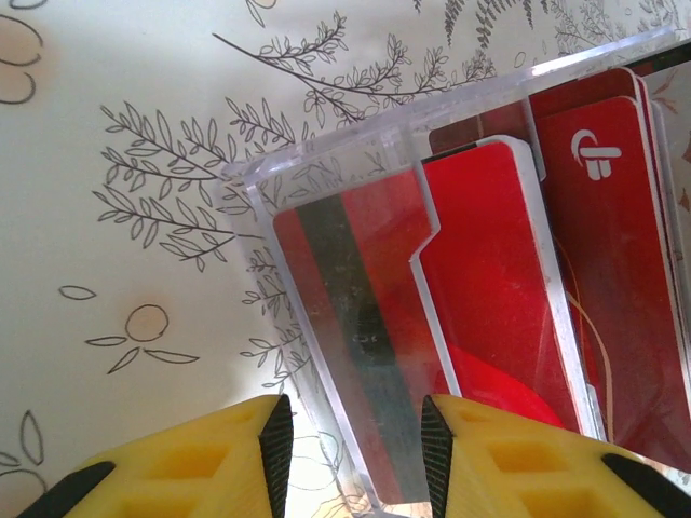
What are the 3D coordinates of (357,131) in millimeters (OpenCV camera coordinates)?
(3, -39, 128)

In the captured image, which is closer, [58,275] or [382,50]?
[58,275]

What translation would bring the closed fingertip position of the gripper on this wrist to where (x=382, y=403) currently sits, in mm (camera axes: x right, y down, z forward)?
(7, 2, 12)

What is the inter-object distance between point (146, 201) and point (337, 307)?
0.049 m

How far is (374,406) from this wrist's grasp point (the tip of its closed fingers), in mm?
15

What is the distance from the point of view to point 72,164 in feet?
0.270

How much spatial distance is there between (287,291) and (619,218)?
0.078 m

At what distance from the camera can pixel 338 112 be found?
12.4 centimetres

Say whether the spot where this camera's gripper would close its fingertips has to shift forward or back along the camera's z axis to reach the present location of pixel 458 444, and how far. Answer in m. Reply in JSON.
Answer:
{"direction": "back", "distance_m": 0.027}

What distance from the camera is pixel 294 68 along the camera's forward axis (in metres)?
0.115

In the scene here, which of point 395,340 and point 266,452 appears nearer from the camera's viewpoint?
point 266,452

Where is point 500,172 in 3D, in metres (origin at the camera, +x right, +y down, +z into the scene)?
(0.030, -0.018, 0.085)

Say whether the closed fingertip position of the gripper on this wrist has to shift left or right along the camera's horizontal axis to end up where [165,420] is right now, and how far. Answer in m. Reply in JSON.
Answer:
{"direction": "left", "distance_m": 0.042}

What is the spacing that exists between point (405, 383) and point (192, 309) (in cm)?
5.3

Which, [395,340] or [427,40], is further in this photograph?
[427,40]

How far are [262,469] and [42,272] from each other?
0.055 metres

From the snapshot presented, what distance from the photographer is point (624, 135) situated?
0.258 feet

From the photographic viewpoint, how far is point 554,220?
0.307 feet

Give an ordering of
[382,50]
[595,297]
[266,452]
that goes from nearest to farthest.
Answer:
[266,452] → [595,297] → [382,50]

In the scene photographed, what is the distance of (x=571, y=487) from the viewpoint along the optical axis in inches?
2.19

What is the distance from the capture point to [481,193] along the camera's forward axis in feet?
0.283

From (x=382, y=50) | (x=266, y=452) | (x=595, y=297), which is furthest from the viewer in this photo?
(x=382, y=50)

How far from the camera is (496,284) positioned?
0.299 feet

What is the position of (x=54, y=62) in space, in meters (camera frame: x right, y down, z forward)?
(-0.057, -0.038, 0.081)

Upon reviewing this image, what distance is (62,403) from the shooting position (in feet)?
0.263

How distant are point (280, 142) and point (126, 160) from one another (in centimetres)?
3.8
